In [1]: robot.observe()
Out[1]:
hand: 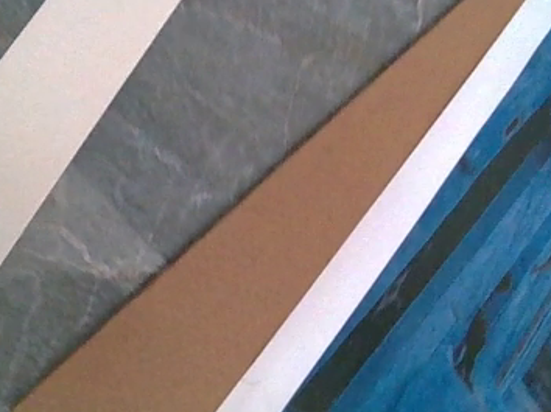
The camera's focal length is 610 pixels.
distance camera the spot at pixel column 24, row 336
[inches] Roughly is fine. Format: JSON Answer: {"result_in": 5}
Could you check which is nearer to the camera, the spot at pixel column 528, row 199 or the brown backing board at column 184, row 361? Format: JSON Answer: {"result": "brown backing board at column 184, row 361"}
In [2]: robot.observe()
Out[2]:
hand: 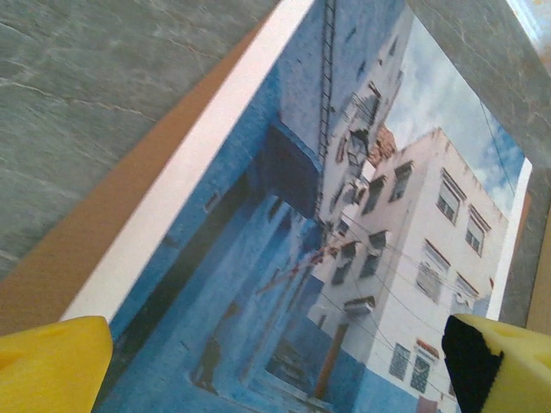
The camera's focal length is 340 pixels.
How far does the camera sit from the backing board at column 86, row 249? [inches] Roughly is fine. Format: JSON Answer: {"result_in": 6}
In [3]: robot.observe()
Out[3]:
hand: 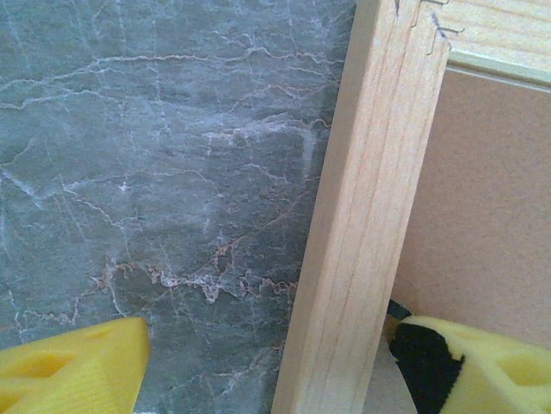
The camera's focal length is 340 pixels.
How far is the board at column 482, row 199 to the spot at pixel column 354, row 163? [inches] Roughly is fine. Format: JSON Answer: {"result_in": 2}
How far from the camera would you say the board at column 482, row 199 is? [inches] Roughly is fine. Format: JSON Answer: {"result_in": 4}
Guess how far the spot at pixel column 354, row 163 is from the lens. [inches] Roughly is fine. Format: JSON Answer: {"result_in": 3}
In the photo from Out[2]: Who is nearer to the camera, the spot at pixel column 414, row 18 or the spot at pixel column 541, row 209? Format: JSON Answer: {"result": "spot at pixel column 414, row 18"}
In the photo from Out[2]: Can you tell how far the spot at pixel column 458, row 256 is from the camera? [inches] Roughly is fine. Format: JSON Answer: {"result_in": 11}
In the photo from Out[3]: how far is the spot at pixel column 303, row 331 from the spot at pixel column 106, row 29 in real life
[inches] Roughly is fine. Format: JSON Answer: {"result_in": 4}
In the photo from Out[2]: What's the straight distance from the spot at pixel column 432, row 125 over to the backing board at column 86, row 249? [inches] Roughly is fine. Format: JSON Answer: {"result_in": 10}
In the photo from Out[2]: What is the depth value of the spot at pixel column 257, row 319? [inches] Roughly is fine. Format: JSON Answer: {"result_in": 7}
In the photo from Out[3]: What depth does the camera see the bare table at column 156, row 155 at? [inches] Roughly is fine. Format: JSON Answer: {"result_in": 4}
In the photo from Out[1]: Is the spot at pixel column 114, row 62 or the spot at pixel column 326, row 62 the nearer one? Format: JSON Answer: {"result": "spot at pixel column 114, row 62"}
